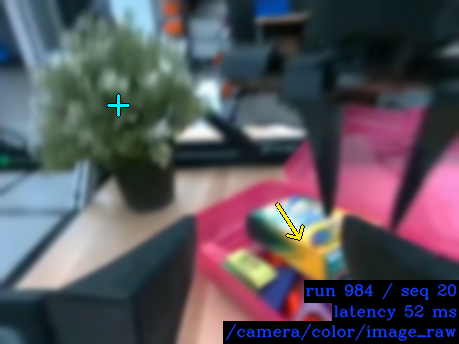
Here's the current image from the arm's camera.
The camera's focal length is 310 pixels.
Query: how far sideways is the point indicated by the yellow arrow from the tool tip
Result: Best guess: 3.9 centimeters right.
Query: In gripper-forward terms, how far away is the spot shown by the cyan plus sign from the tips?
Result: 19.4 centimeters in the pointing direction.
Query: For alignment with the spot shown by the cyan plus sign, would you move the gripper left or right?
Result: I'm going with left.
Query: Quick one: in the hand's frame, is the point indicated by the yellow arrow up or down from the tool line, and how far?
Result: That's 8.1 centimeters down, gripper frame.
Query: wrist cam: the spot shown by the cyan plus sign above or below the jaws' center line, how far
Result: 1.3 centimeters up in the tool frame.
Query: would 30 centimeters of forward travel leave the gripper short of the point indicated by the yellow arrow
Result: No.
